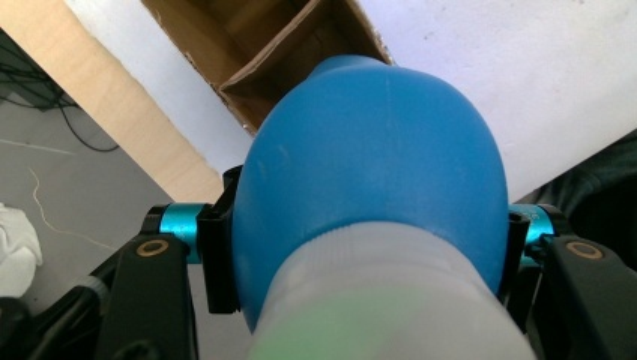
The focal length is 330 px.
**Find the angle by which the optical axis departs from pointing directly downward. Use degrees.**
20

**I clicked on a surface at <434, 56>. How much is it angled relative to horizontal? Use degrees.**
0

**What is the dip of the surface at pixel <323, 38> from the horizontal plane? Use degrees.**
4

